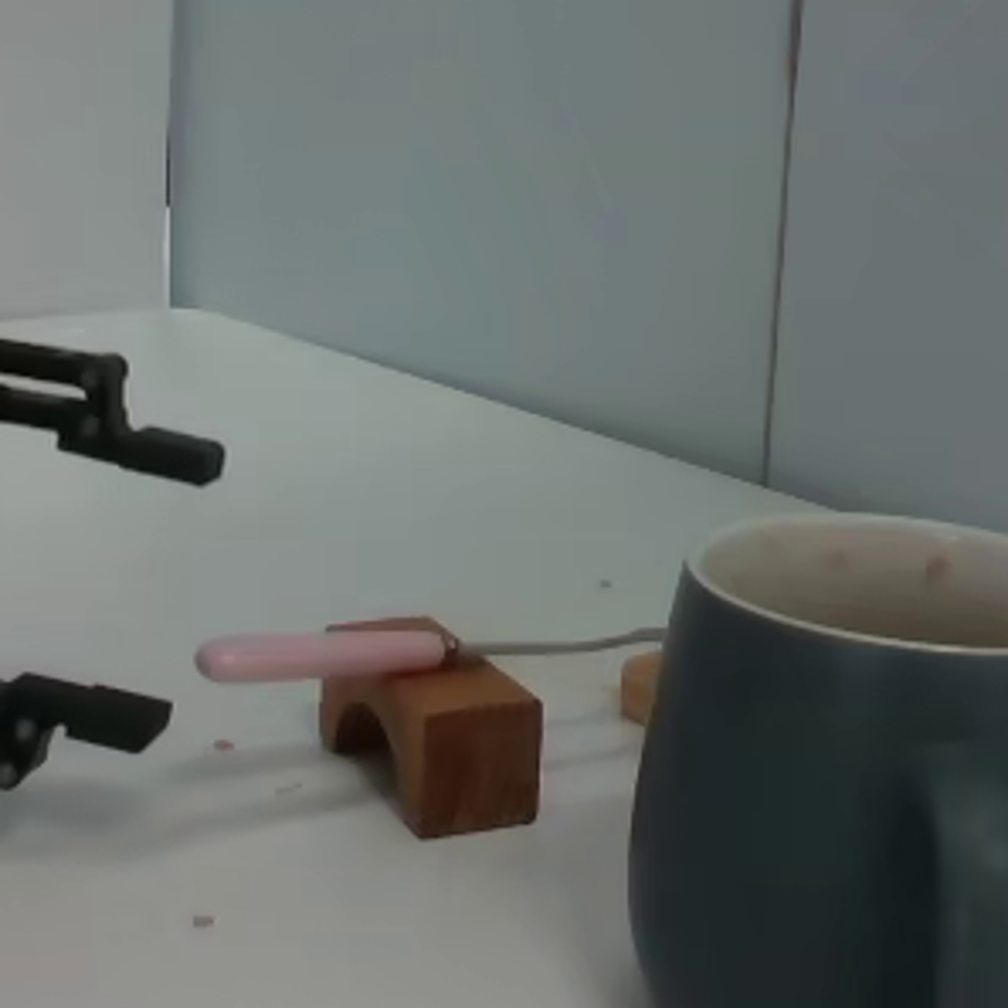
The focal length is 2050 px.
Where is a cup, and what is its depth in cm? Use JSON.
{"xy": [890, 829], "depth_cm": 33.5}
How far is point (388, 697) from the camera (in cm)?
46.5
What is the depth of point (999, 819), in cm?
32.0
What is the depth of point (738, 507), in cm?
73.4
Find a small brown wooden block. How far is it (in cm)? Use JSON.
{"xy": [459, 728], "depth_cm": 45.2}
